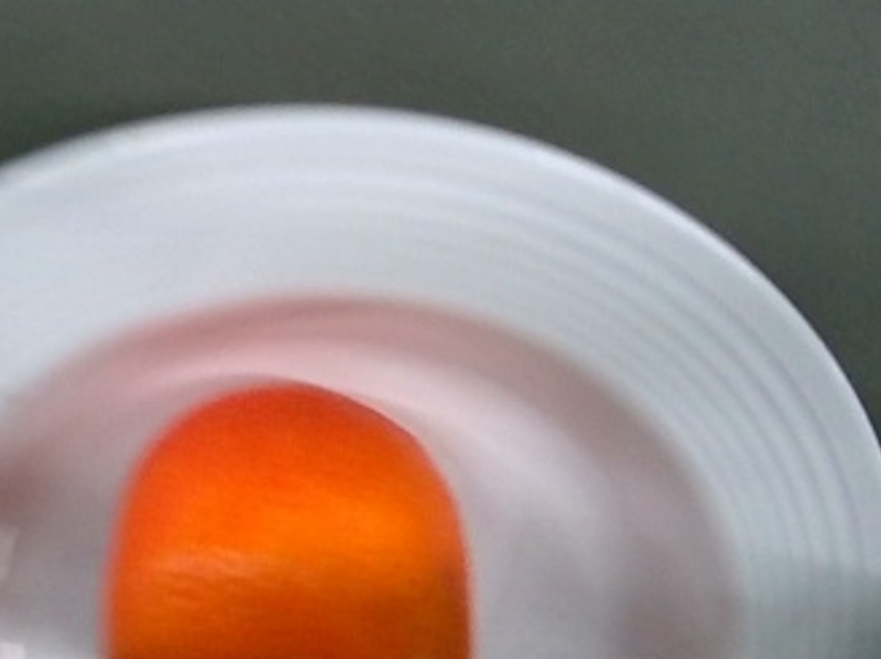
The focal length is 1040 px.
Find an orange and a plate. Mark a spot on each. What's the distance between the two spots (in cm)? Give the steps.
Orange: at (287, 571), depth: about 14.9 cm
Plate: at (657, 451), depth: about 18.6 cm
Offset across the image: about 6.4 cm
Depth offset = 18.6 - 14.9 = 3.7 cm
Straight-line distance = sqrt(offset across the image^2 + depth offset^2) = sqrt(6.4^2 + 3.7^2) = 7.4 cm
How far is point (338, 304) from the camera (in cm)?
17.3
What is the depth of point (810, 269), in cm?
20.1
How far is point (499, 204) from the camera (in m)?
0.162
